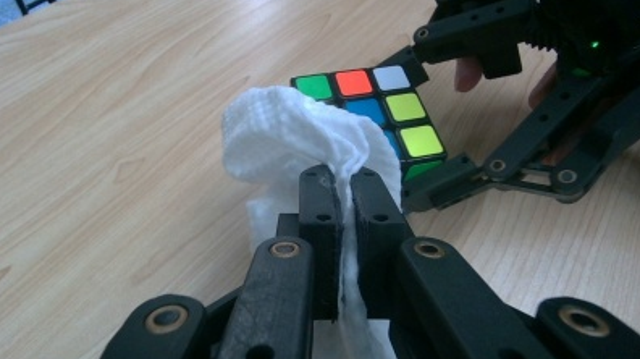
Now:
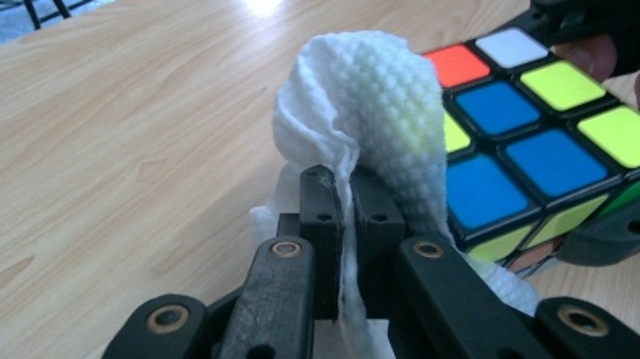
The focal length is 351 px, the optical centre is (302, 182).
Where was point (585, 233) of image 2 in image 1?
moved
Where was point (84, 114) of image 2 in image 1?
[60, 112]
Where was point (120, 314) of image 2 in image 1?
[99, 324]
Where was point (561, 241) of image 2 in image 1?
moved
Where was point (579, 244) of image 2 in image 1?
moved
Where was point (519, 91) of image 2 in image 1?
moved
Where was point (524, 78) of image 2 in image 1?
moved
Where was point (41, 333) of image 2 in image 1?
[19, 347]
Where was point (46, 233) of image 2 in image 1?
[22, 242]
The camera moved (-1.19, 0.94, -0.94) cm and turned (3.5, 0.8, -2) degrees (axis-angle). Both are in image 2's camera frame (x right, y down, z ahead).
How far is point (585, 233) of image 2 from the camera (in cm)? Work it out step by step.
Match in image 1: it moved, so can't triangulate
Depth ≈ 8.6 cm
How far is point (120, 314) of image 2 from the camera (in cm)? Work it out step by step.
Match in image 1: (99, 324)
Lens distortion: small
Corrected for the turn = (99, 324) rotated by (-3.5, -0.8, 2) degrees = (81, 343)
Parallax in x = 81 − 120 = -39 px
Pixels from centre = 81 − 302 = -221 px
Depth = (focal length × move right − pixels from centre × move ahead) ÷ parallax = (351 × (-1.19) − (-221) × (-0.94)) ÷ (-39) = (-417.69 − 207.74) ÷ (-39) = -625.43 ÷ (-39) = 16.0 cm
